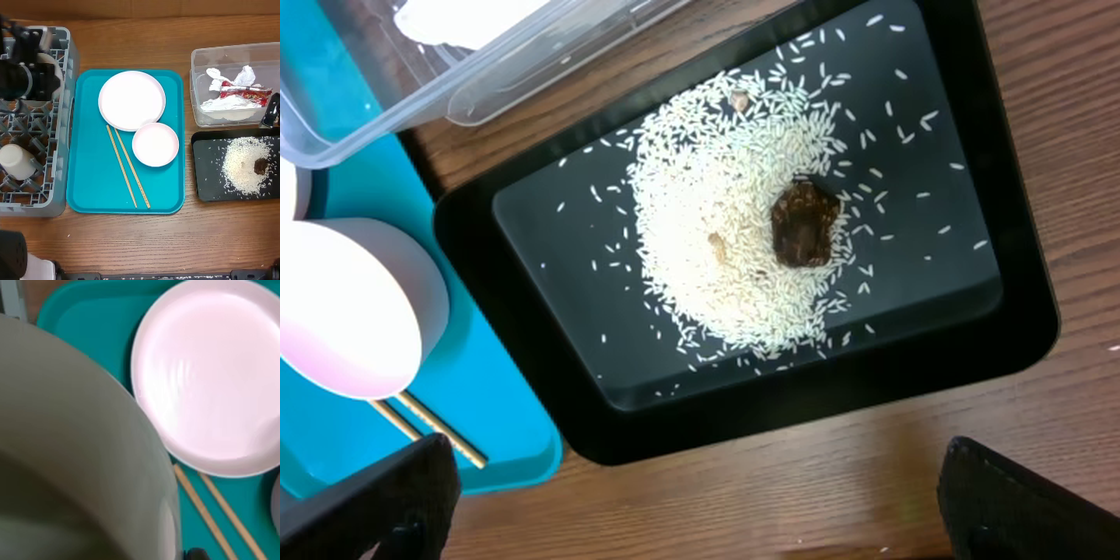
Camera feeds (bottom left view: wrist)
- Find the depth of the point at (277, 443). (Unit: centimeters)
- 37.1cm
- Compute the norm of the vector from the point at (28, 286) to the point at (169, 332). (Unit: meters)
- 0.127m
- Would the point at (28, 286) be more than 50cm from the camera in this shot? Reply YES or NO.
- NO
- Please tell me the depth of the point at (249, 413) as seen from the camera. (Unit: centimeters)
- 37.5cm
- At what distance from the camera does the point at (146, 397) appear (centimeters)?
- 34.7cm
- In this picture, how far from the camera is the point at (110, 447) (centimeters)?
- 7.3cm
